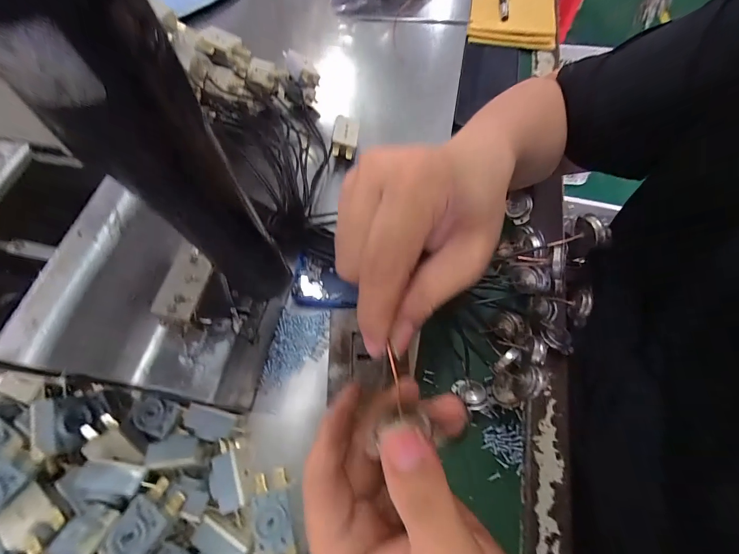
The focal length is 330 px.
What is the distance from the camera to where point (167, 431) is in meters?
0.254

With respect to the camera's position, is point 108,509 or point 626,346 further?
point 626,346

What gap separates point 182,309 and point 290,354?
10.8cm

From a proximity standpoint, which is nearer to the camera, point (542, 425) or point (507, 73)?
point (542, 425)

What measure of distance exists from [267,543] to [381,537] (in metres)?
0.128

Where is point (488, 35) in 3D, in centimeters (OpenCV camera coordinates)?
(17.6, -35.8, 49.4)

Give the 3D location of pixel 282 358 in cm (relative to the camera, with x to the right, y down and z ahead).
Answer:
(-7.5, 7.0, 28.9)

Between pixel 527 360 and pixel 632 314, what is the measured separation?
0.112 metres

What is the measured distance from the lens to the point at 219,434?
0.248 metres

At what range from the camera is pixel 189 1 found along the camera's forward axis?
485 millimetres

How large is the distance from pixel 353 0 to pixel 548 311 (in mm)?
521

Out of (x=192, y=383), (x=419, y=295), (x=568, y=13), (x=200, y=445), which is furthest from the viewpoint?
(x=568, y=13)

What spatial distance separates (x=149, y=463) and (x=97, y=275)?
5.74 inches

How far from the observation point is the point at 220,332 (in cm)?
22.3

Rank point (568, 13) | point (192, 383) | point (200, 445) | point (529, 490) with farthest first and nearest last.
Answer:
1. point (568, 13)
2. point (529, 490)
3. point (200, 445)
4. point (192, 383)

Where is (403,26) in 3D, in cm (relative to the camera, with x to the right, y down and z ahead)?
(5.0, -37.3, 49.6)

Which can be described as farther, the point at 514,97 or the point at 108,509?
the point at 514,97

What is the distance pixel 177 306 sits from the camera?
0.205m

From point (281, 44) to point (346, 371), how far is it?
58.3 cm

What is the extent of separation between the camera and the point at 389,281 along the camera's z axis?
131 millimetres

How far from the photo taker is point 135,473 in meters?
0.227

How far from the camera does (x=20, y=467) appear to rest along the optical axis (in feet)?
0.714

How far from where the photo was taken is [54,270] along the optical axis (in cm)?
16.5
